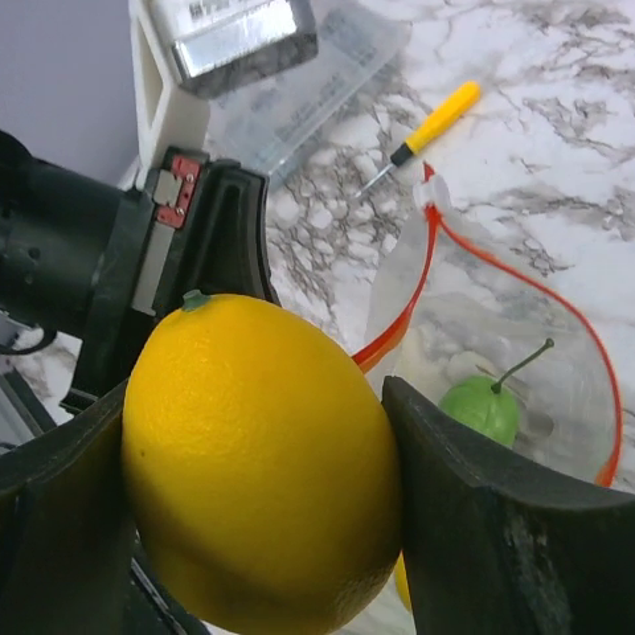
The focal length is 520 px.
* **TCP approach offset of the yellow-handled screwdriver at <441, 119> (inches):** 14.1
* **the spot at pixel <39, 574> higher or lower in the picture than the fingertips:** lower
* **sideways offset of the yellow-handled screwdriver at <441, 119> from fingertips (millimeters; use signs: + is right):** +143
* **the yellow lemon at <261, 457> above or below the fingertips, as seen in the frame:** below
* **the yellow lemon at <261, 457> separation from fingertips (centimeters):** 5.3
